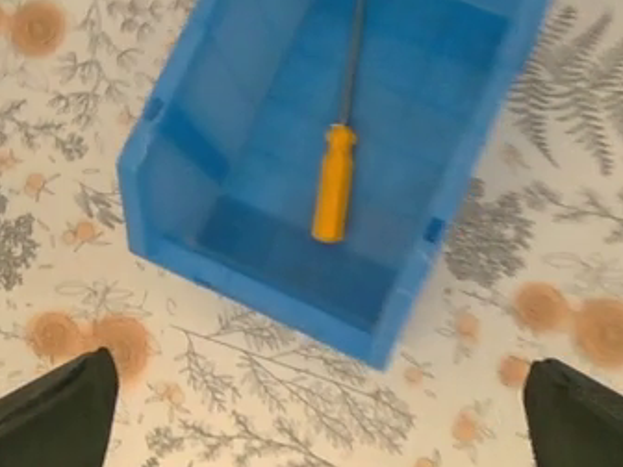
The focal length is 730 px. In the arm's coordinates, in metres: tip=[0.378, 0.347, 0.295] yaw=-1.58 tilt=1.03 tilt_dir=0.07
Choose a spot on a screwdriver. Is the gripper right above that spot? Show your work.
Screwdriver: pixel (336, 171)
Where the gripper would land: (386, 386)
Offset right in the picture: about -0.026 m
Offset up in the picture: about 0.123 m
Picture right, in the arm's axes = (cos(yaw), sin(yaw)) = (cos(-1.58), sin(-1.58)) = (-0.009, -1.000)
Picture up, in the arm's axes = (-sin(yaw), cos(yaw)) = (1.000, -0.009)
Move = offset right * picture right + offset up * picture up = -0.026 * (-0.009, -1.000) + 0.123 * (1.000, -0.009) = (0.123, 0.025) m
New position = tip + move = (0.378, 0.347) + (0.123, 0.025) = (0.501, 0.372) m
Distance to move = sqrt(0.123^2 + 0.025^2) = 0.126 m
Lined up (within 0.02 m)? 0.126 >= 0.02, so no
